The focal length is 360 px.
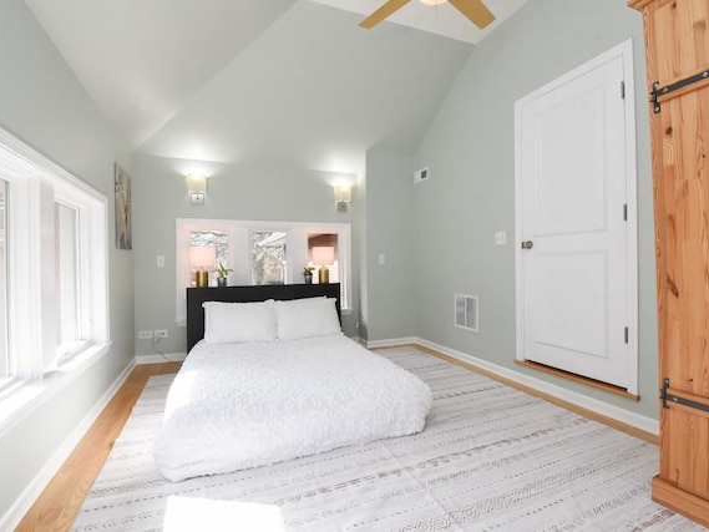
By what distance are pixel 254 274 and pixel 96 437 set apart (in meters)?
2.41

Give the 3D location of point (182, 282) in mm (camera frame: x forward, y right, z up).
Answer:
(4085, -1956, -183)

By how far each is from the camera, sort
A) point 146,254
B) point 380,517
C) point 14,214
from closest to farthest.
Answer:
point 380,517, point 14,214, point 146,254

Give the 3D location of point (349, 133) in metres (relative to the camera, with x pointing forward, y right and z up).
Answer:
(4.17, -0.06, 1.53)

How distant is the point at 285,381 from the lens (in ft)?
7.31

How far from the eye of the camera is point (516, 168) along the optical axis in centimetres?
320

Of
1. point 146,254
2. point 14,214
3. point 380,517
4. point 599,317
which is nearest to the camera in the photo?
point 380,517

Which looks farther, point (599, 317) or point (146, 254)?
point (146, 254)

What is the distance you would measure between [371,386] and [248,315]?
168 centimetres

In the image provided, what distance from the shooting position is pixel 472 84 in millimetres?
3684

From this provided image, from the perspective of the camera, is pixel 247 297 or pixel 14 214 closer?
pixel 14 214

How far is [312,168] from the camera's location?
180 inches

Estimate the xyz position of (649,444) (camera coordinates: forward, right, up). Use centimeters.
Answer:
(212, 173, -104)

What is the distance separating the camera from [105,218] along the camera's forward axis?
9.30ft

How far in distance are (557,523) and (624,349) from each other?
1421 millimetres

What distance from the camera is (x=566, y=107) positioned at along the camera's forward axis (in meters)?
2.76

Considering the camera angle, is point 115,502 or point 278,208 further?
point 278,208

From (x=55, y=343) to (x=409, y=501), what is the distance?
2112mm

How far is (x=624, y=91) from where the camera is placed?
93.1 inches

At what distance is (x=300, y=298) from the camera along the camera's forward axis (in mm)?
4319

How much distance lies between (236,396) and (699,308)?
2222 mm

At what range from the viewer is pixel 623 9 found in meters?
2.36

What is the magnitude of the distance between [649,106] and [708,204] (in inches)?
20.4
